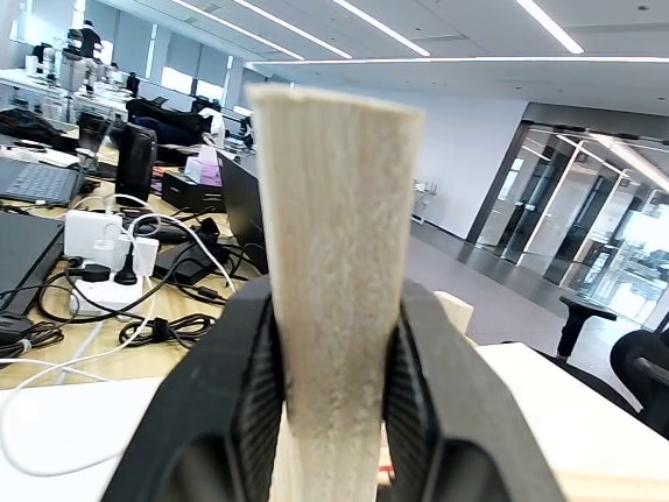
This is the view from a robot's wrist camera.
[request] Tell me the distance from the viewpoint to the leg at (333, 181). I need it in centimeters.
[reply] About 6.1 centimeters
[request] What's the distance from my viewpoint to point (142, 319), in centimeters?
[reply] About 49.8 centimeters
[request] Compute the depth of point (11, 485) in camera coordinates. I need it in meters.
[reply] About 0.267 meters
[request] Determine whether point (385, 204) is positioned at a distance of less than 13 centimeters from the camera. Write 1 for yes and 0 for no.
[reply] 1
